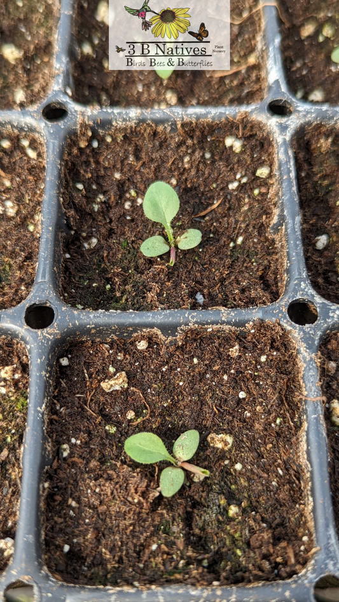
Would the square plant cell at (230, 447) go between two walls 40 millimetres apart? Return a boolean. false
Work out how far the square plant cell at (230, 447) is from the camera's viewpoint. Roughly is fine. It's 95 millimetres away.
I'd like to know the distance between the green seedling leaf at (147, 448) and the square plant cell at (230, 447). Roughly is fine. roughly 16 millimetres
